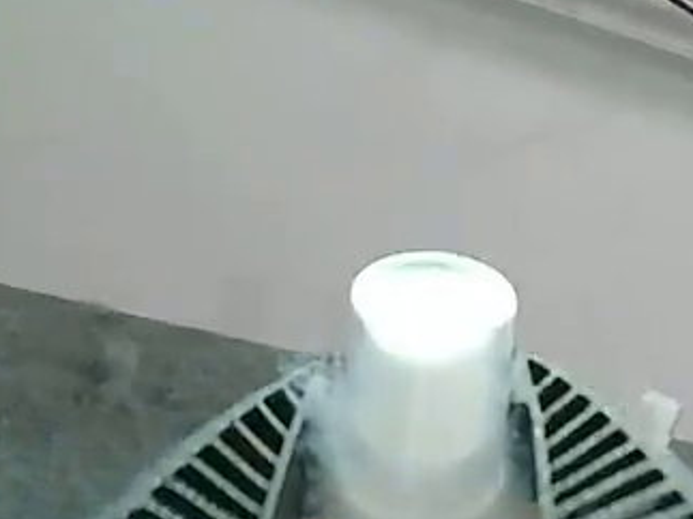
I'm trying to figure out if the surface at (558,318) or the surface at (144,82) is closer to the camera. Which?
surface at (144,82)

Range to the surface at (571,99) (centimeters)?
49.8

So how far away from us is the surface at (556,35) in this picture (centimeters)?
48.1

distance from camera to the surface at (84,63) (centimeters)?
47.2

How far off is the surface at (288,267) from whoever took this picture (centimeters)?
53.3

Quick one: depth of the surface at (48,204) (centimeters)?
50.6

